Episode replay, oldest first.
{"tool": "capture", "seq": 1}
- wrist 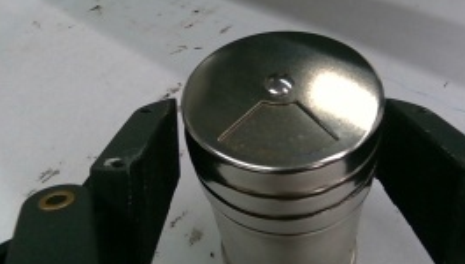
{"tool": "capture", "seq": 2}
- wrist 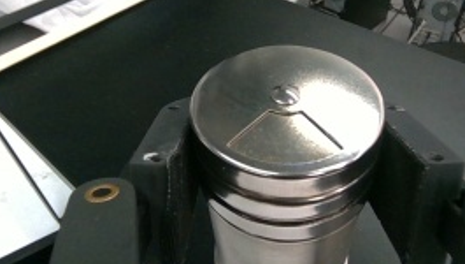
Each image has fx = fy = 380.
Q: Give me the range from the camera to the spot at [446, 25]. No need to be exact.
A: 137 centimetres.
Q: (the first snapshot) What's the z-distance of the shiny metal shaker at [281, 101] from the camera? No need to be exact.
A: 7 centimetres.
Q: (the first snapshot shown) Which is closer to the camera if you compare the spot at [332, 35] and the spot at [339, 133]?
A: The spot at [339, 133].
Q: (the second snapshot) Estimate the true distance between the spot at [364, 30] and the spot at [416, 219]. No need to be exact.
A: 21 centimetres.
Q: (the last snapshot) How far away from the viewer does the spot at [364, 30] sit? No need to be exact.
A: 26 centimetres.
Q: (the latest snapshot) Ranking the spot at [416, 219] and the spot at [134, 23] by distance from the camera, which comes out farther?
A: The spot at [134, 23].
